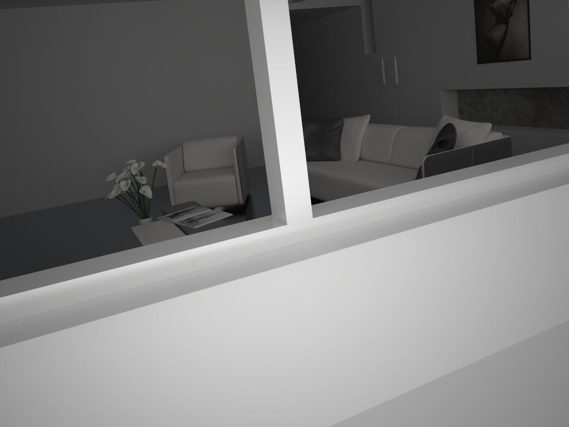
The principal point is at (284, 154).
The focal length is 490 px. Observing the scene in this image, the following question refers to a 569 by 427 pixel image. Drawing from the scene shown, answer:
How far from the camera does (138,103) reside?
662 cm

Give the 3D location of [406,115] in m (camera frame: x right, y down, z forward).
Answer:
(1.81, -0.59, 7.28)

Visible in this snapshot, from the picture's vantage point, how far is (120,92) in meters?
6.52

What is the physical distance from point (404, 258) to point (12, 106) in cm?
569

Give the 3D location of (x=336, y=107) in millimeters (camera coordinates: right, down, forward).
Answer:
(971, -881, 9141)

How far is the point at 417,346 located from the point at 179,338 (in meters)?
0.99

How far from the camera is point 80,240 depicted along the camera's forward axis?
185 inches

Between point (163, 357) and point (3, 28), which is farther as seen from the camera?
point (3, 28)

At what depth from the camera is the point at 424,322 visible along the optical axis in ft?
6.59

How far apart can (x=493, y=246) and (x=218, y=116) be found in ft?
17.7

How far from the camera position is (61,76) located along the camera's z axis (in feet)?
20.4

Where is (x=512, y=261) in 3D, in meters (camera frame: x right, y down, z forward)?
(1.02, 0.47, 2.18)

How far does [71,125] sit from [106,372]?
17.7 ft

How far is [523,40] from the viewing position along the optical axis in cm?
522

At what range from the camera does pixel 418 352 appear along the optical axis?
201 cm

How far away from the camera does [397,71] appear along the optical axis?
682 cm

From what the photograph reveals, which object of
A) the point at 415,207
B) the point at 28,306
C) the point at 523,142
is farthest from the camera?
the point at 523,142

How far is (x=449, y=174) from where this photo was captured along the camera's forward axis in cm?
170

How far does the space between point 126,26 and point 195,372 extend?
5695mm

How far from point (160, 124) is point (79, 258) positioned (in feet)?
9.54

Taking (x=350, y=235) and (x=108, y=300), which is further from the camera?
(x=350, y=235)

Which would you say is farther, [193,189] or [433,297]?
[193,189]

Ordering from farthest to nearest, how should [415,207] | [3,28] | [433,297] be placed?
[3,28], [433,297], [415,207]
